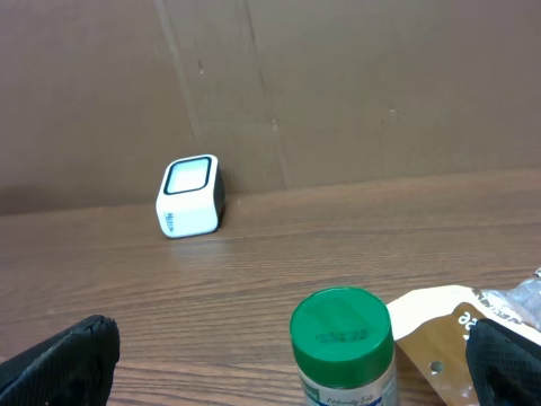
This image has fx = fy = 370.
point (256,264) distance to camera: 18.2 in
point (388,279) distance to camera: 15.0 in
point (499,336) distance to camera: 3.0 in
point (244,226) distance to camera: 22.2 in
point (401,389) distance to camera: 10.3 in
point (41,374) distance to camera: 2.8 in
